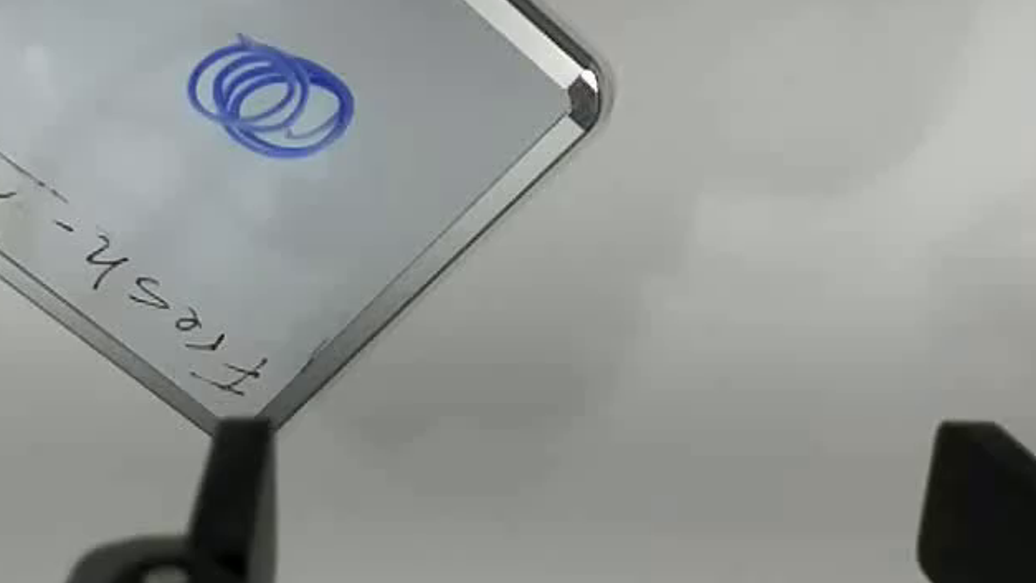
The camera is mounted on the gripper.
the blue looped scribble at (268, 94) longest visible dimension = 70 mm
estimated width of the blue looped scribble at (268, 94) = 48 mm
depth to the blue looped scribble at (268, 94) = 536 mm
